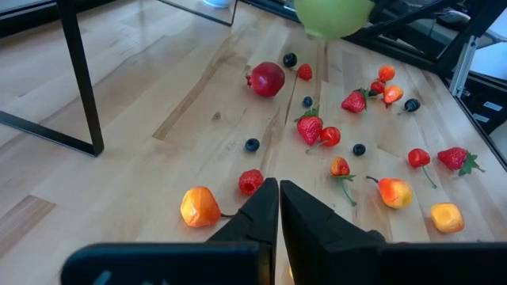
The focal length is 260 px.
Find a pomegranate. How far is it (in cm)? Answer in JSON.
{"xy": [266, 78], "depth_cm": 36.0}
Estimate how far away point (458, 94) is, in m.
0.607
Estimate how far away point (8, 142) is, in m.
0.230
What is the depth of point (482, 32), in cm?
60.5
